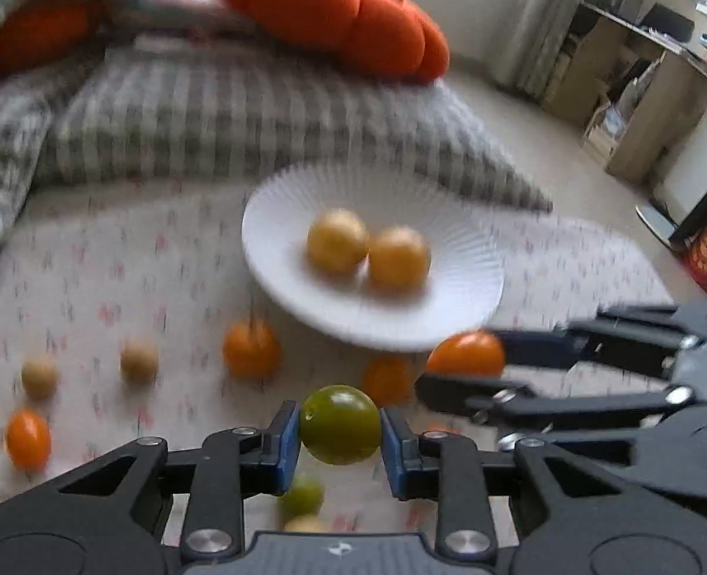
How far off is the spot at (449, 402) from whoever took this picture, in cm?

Approximately 16.7 cm.

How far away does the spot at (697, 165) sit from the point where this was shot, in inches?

Approximately 59.6 in.

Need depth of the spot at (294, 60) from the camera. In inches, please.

That's 20.3 in.

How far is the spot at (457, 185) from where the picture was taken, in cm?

About 48.9 cm.

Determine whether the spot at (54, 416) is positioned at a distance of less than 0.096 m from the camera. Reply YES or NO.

NO

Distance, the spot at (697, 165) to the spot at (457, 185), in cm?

Around 185.8 cm, point to point.

